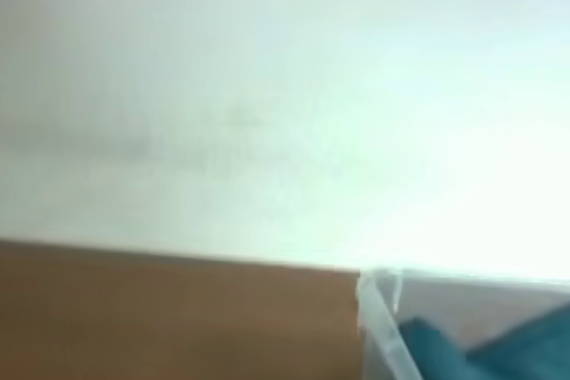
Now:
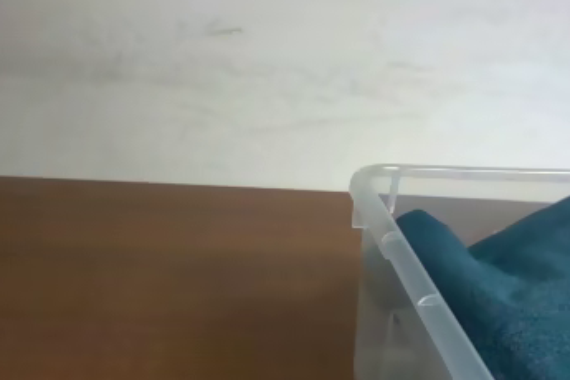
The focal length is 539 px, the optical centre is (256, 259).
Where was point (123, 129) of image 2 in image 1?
[144, 204]
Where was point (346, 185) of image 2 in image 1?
[354, 266]
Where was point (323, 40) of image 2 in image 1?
[336, 132]
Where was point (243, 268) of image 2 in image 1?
[253, 347]
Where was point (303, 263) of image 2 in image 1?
[310, 344]
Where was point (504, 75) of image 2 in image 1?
[507, 171]
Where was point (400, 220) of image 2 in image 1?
[402, 327]
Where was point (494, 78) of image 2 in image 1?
[497, 174]
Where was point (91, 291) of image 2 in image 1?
[107, 364]
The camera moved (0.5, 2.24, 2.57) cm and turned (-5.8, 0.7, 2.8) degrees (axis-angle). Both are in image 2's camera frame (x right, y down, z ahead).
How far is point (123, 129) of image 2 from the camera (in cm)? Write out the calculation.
Same point in image 1: (144, 204)
Lens distortion: small
With the camera's turn undone = (144, 204) rotated by (5.8, -0.7, -2.8) degrees = (131, 154)
Disparity in y = 154 - 129 = 25 px
Pixels from centre = 154 - 259 = -105 px
Depth = (focal length * move down - pixels from centre * move ahead) / disparity = (539 * 2.24 - (-105) * 2.57) / 25 = (1207.36 - (-269.85)) / 25 = 1477.21 / 25 = 59.1 cm
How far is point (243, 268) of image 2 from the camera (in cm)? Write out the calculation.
Same point in image 1: (253, 347)
Lens distortion: small
With the camera's turn undone = (253, 347) rotated by (5.8, -0.7, -2.8) degrees = (249, 292)
Disparity in y = 292 - 268 = 24 px
Pixels from centre = 292 - 259 = 33 px
Depth = (focal length * move down - pixels from centre * move ahead) / disparity = (539 * 2.24 - 33 * 2.57) / 24 = (1207.36 - 84.81) / 24 = 1122.55 / 24 = 46.8 cm
